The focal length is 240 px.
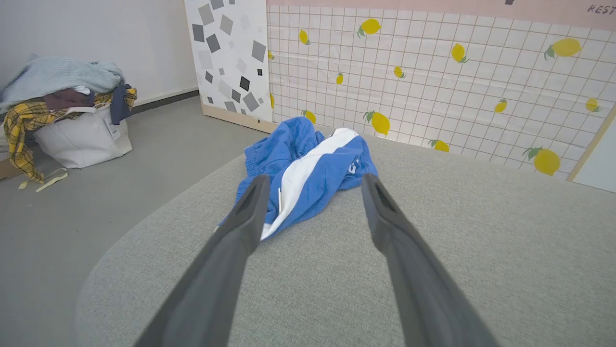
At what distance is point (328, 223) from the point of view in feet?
0.951

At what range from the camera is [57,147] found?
0.994 meters

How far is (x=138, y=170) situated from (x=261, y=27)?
2.805ft

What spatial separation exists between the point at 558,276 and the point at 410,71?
0.793m

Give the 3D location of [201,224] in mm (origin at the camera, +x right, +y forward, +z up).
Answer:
(-132, 297, -76)

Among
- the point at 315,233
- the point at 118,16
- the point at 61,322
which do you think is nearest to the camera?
the point at 315,233

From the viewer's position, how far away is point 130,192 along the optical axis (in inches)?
37.09

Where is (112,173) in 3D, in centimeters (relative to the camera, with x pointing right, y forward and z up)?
(-87.2, 104.6, -4.1)

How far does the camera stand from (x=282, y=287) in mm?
225

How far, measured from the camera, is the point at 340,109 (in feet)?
3.486

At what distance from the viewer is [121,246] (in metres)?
0.280

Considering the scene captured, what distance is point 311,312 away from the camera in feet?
0.680

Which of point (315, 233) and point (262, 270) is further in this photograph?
point (315, 233)

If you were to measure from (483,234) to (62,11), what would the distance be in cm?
182.5

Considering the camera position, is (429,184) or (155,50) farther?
(155,50)

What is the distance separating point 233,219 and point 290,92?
1.123 metres

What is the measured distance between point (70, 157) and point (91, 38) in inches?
26.92

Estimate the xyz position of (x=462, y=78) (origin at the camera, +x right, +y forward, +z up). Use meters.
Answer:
(0.536, 0.792, 0.294)

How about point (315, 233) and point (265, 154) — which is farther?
point (265, 154)

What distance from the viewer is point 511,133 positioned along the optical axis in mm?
790

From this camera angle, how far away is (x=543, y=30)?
0.642 meters

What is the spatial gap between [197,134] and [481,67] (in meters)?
1.358

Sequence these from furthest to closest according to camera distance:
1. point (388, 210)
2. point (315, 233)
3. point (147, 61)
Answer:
point (147, 61)
point (315, 233)
point (388, 210)
